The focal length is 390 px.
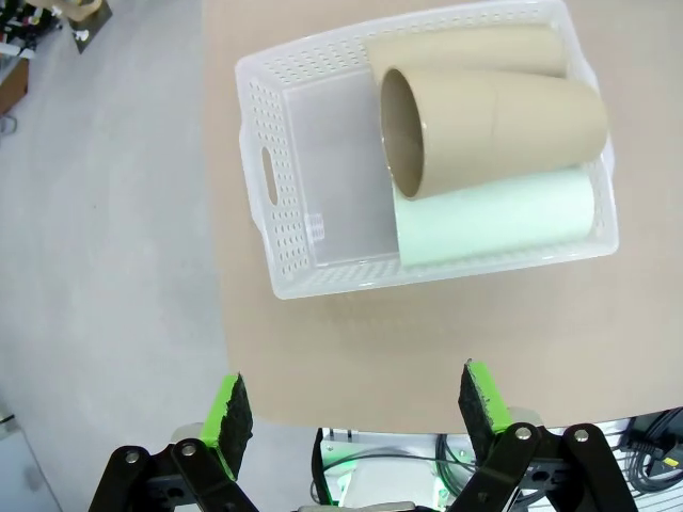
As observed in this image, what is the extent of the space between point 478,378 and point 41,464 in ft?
12.360

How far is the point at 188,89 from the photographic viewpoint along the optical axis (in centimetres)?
134.8

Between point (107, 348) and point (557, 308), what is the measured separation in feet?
6.534

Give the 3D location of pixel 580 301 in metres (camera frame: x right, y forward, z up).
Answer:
(0.233, 0.326, -0.039)

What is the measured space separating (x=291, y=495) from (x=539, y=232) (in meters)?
1.615

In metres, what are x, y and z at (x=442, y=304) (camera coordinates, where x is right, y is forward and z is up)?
(0.098, 0.362, -0.042)

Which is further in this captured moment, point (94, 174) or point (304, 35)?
point (94, 174)

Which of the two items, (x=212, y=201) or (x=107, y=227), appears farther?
(x=107, y=227)

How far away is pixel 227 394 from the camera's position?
0.124 m

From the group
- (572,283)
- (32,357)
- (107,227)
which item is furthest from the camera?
(32,357)

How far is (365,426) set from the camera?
0.402 metres

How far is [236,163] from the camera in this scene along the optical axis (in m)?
0.395

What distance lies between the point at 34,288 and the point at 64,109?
1.079 meters

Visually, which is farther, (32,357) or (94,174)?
(32,357)

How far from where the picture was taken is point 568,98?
0.223m

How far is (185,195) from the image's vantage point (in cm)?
142.5

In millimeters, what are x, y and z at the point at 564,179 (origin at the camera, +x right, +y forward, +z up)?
(171, 258, 63)

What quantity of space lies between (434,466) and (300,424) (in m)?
0.245

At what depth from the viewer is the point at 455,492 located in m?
0.506

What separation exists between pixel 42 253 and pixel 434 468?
2252mm

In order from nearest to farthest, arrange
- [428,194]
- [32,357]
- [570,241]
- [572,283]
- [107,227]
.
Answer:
[428,194] < [570,241] < [572,283] < [107,227] < [32,357]

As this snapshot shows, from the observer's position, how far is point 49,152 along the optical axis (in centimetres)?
162.4

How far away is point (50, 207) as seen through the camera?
65.82 inches
